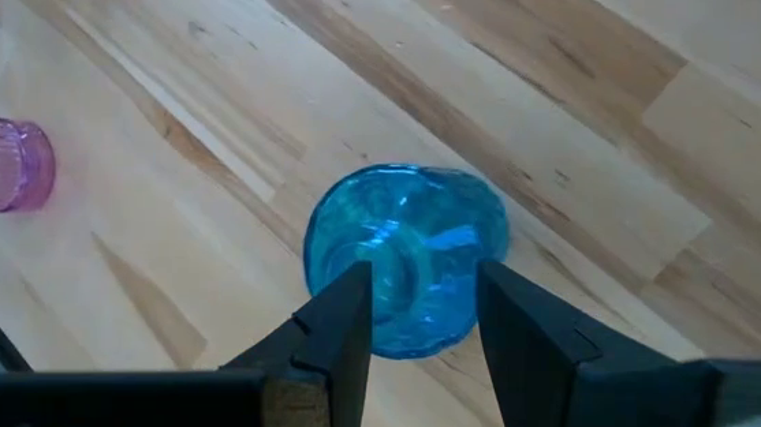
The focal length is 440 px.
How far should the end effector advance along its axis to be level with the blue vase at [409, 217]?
1.1 in.
